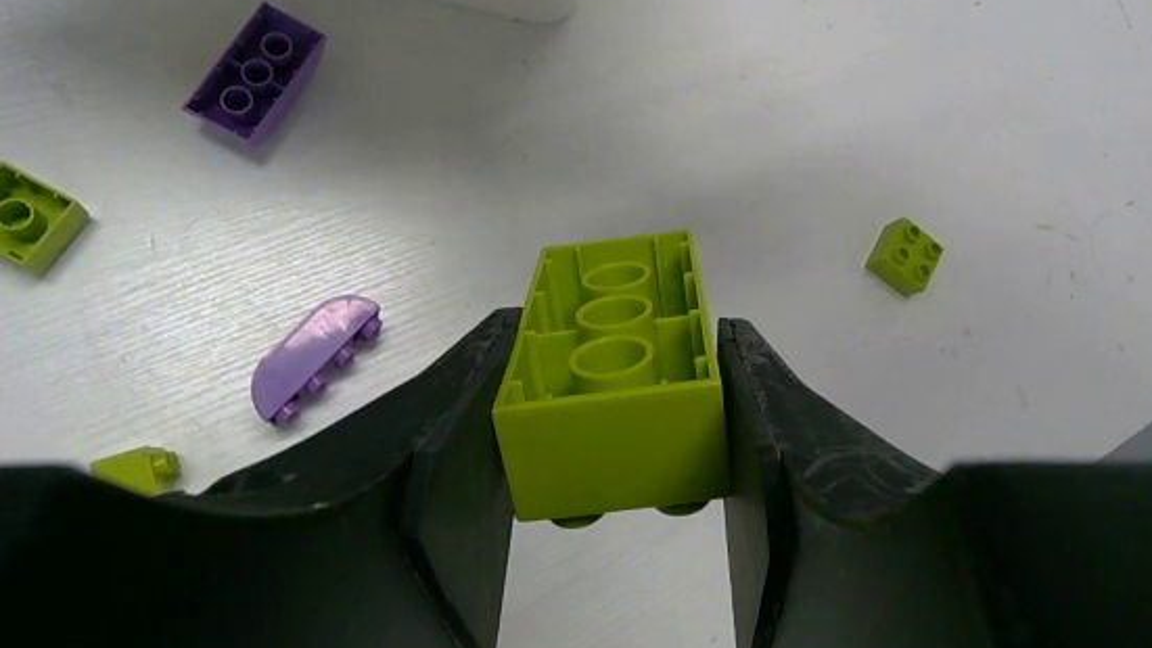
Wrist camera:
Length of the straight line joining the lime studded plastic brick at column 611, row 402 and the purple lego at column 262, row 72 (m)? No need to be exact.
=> approximately 0.33 meters
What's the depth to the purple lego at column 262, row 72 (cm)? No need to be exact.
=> approximately 37 centimeters
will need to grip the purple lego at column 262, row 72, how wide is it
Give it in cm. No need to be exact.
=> approximately 4 centimeters
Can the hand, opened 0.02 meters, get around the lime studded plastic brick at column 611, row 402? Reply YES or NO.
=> NO
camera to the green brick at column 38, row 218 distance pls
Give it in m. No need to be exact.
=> approximately 0.33 meters
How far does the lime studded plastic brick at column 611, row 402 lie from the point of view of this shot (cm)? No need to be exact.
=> approximately 11 centimeters
